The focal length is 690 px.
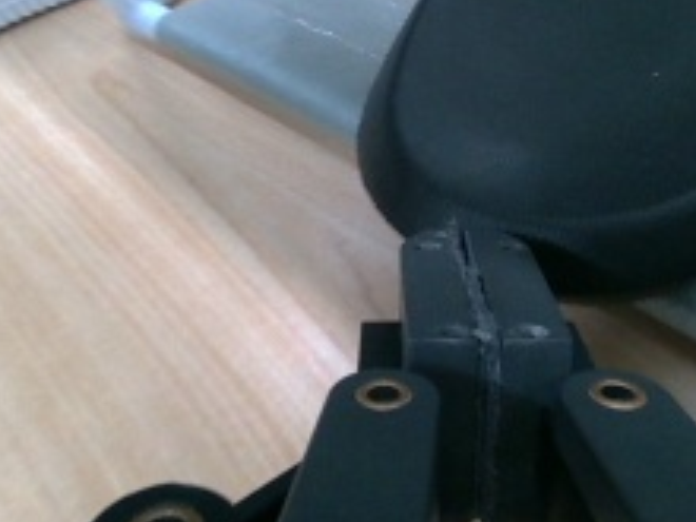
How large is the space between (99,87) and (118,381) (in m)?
0.11

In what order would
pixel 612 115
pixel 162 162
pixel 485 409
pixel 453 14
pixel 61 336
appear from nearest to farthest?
pixel 485 409 → pixel 612 115 → pixel 453 14 → pixel 61 336 → pixel 162 162

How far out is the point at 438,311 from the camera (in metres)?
0.08

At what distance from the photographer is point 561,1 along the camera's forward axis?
13.2 cm

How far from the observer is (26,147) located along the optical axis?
0.729 feet

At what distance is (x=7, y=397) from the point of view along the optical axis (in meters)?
0.17

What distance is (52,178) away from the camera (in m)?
0.21

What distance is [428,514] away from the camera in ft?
0.18

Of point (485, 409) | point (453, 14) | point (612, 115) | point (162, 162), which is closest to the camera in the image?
point (485, 409)

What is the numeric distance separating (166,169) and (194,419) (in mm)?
76

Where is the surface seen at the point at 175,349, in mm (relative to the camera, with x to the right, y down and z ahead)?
(-40, 21, 165)

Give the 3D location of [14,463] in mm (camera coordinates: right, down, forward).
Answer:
(-75, 46, 163)

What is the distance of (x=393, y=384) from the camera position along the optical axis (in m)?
0.07

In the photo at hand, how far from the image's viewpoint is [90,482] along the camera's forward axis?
15.4 cm

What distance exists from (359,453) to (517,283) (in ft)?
0.11

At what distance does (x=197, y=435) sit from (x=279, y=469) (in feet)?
0.07

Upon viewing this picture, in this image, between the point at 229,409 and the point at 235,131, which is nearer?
the point at 229,409

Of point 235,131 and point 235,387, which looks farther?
point 235,131

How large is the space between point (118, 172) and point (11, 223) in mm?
35

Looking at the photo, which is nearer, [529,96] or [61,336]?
[529,96]

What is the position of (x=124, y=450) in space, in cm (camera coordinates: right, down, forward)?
(-4.8, 4.1, 15.5)

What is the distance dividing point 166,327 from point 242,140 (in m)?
0.06

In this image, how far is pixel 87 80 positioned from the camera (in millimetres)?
231
